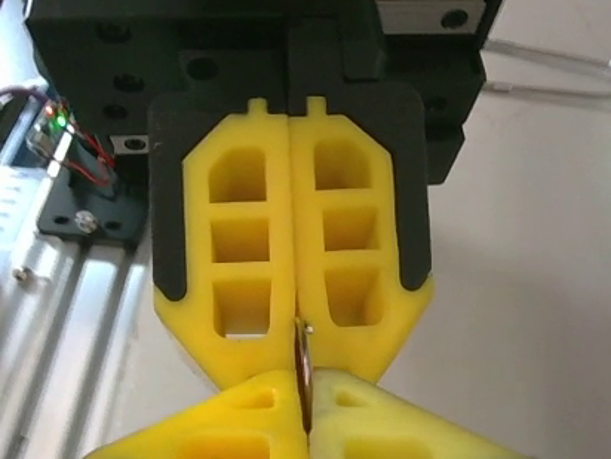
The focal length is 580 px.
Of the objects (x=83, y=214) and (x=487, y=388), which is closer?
(x=487, y=388)

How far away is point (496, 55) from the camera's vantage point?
1.683 ft

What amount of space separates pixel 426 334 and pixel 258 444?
1.003ft

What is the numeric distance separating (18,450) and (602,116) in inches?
18.93

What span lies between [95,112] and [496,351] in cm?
29.9

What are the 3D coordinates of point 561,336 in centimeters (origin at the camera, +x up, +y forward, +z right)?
(-6.7, 37.0, 16.0)

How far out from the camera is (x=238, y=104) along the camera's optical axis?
0.362 ft

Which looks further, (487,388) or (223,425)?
(487,388)

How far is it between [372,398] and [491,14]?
94 mm

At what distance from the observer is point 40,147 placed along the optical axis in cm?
39.4

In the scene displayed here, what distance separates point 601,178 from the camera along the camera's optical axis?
442 mm

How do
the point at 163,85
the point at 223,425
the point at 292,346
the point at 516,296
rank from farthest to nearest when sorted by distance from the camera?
the point at 516,296
the point at 163,85
the point at 292,346
the point at 223,425

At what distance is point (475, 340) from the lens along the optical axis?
1.198 ft

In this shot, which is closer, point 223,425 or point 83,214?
point 223,425

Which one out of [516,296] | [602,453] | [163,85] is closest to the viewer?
[163,85]

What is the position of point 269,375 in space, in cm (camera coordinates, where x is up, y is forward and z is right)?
(-2.2, 8.9, -0.5)

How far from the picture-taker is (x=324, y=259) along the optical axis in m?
0.104

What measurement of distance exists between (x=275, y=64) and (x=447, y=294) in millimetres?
294

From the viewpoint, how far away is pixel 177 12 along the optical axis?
0.368 feet

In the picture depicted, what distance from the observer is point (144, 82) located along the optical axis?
0.126 metres

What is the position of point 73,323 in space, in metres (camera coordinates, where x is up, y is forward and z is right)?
(-0.056, 0.355, -0.141)

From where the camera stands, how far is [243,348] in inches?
3.98

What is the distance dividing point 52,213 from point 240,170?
318 millimetres
